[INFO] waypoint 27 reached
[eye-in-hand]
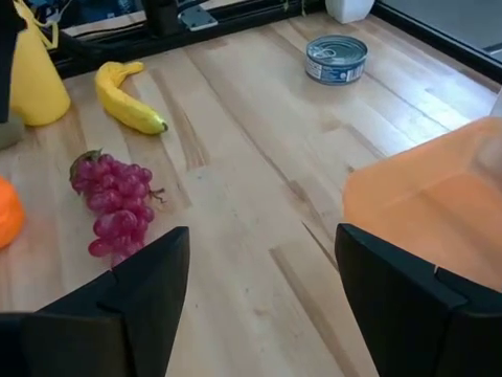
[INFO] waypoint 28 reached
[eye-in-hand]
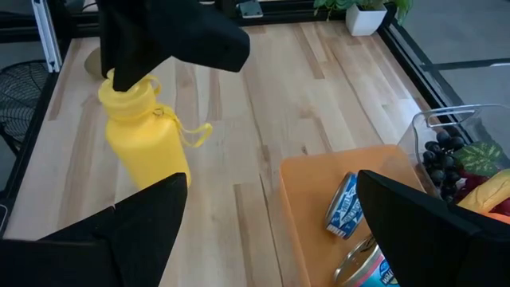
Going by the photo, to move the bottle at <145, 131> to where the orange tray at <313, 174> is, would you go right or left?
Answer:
Right.
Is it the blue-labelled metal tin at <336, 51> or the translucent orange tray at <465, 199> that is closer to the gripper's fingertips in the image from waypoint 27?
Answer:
The translucent orange tray.
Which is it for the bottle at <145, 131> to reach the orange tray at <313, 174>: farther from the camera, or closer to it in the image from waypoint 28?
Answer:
Farther.
